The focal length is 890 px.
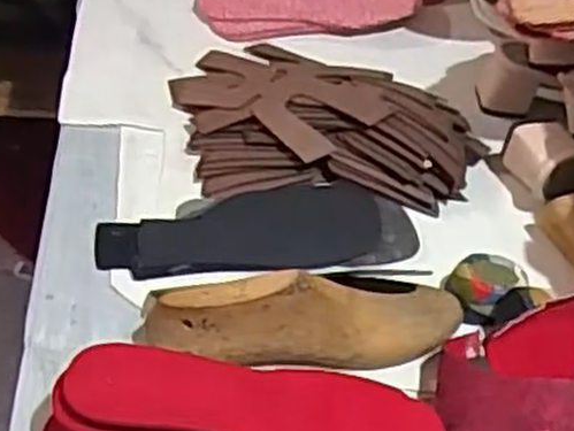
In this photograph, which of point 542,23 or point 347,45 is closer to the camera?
point 542,23

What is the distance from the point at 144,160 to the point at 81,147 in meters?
0.065

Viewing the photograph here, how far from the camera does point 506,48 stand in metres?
0.885

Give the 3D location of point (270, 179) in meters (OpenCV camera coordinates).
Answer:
(-0.015, -0.032, 0.793)

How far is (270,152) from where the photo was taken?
0.803 meters

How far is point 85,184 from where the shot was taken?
0.785 meters

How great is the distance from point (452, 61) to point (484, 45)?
4.0 centimetres

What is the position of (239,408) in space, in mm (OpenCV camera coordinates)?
(-30, 124, 571)

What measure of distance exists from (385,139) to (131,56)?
0.930 ft

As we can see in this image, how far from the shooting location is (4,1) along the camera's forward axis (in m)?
2.002

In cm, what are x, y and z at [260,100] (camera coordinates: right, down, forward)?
(-2.5, -10.5, 82.0)

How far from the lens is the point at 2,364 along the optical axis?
1515mm

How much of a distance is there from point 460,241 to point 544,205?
79 millimetres

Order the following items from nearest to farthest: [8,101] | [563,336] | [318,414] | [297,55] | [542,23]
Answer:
[318,414], [563,336], [542,23], [297,55], [8,101]

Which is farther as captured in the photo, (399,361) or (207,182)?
(207,182)

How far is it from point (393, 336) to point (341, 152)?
19.6 centimetres

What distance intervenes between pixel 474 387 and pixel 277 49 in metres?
0.462

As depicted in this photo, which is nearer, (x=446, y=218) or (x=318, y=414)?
(x=318, y=414)

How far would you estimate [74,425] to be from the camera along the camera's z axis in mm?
553

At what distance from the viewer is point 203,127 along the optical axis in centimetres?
82.9

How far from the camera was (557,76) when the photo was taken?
0.880m

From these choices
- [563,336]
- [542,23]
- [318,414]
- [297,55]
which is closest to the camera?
[318,414]

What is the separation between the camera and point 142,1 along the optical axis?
3.169ft
